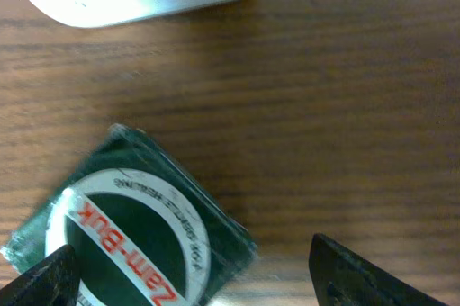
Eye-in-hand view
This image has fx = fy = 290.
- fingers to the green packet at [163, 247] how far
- 1.0 centimetres
